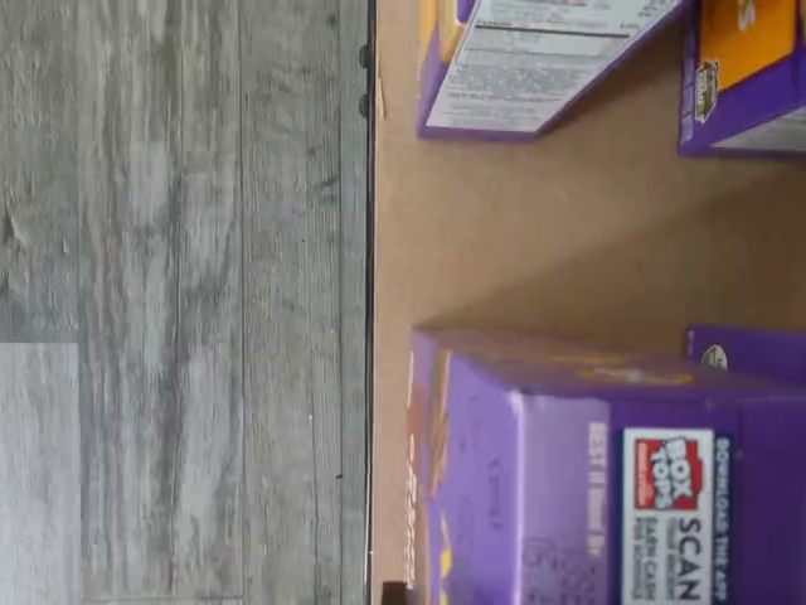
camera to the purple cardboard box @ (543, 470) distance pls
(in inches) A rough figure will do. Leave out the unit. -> 4
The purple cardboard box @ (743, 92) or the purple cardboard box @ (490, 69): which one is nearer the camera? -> purple cardboard box @ (490, 69)
